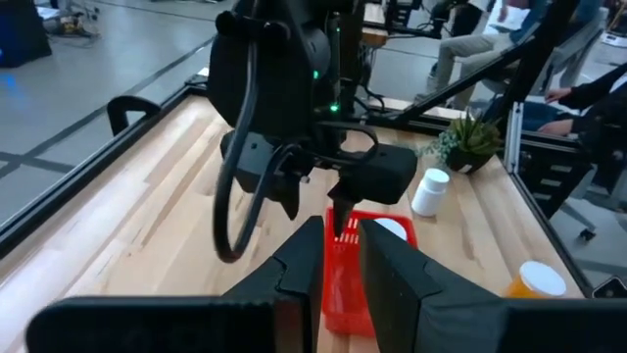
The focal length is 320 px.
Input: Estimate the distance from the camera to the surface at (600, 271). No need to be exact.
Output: 64 in
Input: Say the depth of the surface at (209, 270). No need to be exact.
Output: 15 in
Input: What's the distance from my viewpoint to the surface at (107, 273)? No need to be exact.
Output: 14 in
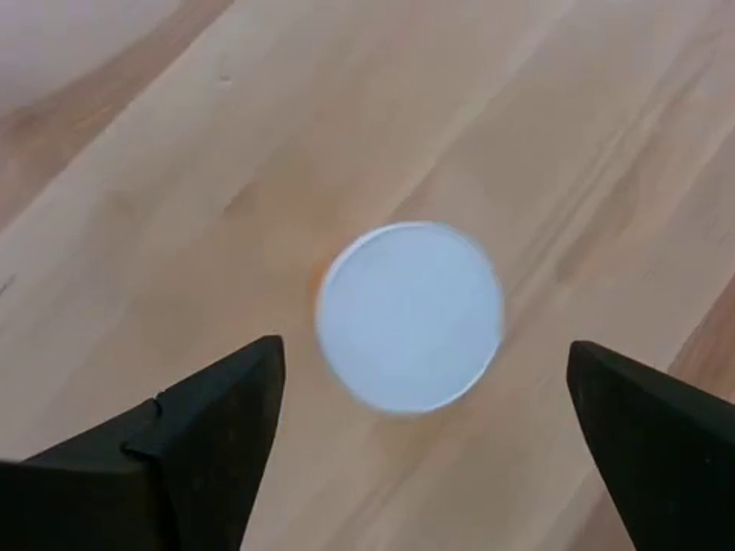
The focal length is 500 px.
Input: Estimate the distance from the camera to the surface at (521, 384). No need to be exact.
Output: 8 in
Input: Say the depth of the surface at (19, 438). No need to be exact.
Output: 6 in
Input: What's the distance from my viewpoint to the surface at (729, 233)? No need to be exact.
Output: 8 in
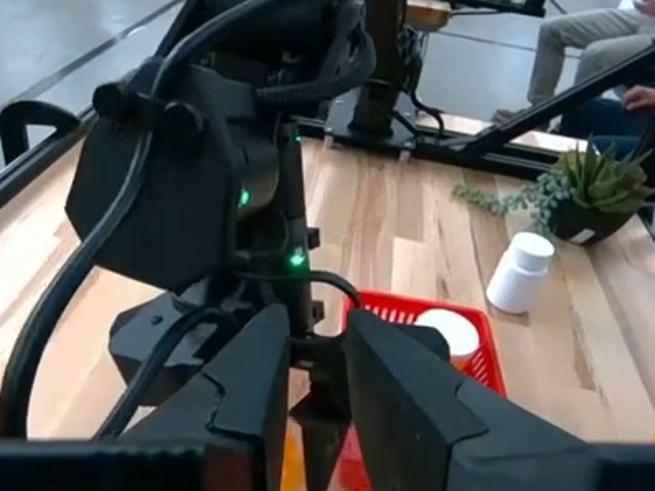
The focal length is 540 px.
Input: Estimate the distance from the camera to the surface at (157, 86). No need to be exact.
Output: 7 in
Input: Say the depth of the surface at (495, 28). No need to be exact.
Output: 160 in
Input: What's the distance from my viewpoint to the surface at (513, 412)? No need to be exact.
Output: 3 in
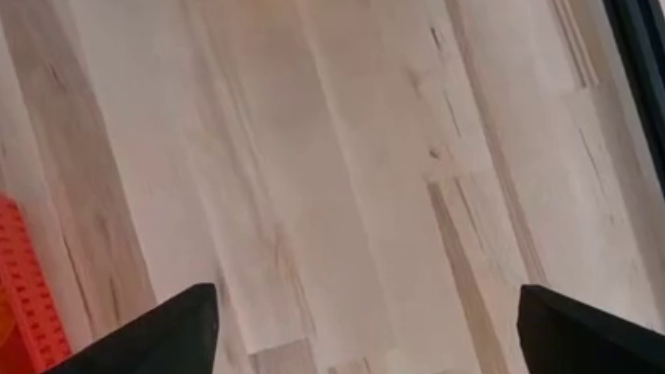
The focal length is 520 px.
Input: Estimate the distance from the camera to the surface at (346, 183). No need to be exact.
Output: 13 in
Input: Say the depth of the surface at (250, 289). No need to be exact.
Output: 12 in
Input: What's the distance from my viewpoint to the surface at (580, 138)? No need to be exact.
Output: 13 in
